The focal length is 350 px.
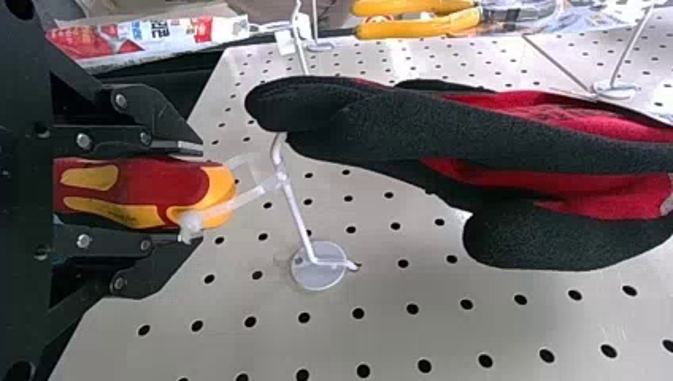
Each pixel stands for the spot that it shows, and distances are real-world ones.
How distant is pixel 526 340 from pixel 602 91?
283 mm

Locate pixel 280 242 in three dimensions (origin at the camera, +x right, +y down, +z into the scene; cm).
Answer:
(-4.0, 3.4, 22.3)

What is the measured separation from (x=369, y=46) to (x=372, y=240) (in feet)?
1.07

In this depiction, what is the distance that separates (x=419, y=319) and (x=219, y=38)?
0.24 meters

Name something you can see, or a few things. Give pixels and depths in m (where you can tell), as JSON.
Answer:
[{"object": "pegboard", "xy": [381, 292], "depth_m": 0.191}, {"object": "clear tie", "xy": [248, 196]}]

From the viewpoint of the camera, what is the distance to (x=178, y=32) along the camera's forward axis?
0.25 meters

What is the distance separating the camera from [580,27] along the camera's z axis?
25.7 centimetres

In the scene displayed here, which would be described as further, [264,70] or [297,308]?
[264,70]

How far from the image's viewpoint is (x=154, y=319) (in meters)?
0.19

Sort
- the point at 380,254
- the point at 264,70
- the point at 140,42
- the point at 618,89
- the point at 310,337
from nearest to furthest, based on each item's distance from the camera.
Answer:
the point at 310,337
the point at 380,254
the point at 140,42
the point at 618,89
the point at 264,70

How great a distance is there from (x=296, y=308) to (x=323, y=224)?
0.201ft

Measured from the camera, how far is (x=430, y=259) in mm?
205

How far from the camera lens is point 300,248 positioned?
21.8 cm

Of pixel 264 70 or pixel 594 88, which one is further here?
pixel 264 70

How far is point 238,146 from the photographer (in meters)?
0.30

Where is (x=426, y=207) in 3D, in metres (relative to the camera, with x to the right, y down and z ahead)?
(0.058, 0.013, 0.236)

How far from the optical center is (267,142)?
0.31m

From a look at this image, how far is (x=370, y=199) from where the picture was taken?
24.5cm
